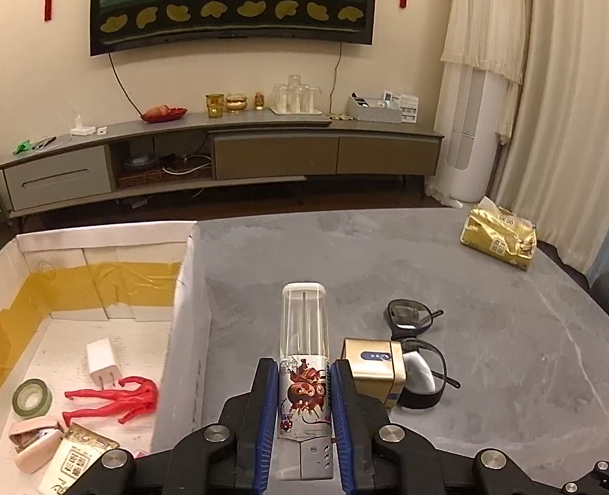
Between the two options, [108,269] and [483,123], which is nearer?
[108,269]

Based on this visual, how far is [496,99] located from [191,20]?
62.39 inches

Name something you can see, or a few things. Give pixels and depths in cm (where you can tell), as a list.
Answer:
- white charger [103,361]: 26.8 cm
- gold tissue pack [500,236]: 50.2 cm
- packet [75,461]: 17.5 cm
- white box [188,304]: 22.7 cm
- clear-capped printed tube [303,349]
- TV cabinet [220,151]: 142.7 cm

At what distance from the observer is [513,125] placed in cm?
157.9

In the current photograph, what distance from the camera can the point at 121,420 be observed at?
23.0cm

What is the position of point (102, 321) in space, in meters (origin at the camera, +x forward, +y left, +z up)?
(0.340, 0.239, -0.082)

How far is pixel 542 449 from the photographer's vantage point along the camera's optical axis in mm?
221

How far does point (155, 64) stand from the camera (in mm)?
1423

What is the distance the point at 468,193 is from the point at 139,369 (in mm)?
1921

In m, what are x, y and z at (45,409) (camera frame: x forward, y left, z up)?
(0.225, 0.252, -0.148)

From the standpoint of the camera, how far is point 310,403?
0.108 meters

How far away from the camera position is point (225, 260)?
18.28 inches

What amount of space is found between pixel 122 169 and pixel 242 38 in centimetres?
87.9

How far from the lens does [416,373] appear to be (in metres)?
0.287

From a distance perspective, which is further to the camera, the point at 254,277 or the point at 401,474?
the point at 254,277

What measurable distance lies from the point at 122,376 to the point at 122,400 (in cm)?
4.0

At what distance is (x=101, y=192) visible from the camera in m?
1.380

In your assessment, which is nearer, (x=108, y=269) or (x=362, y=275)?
(x=108, y=269)
